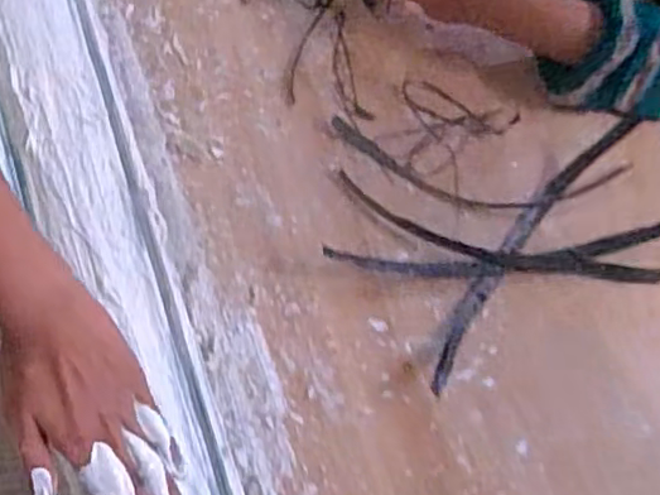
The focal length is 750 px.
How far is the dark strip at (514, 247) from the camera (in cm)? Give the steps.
Endpoints: (626, 117), (431, 384)
Physical span ≈ 27.8 cm
Apparent span = √((626 − 431)² + (384 − 117)²) = 331 px
Distance from the camera = focal length × physical span / apparent span = 750 × 27.8 / 331 = 63.0 cm
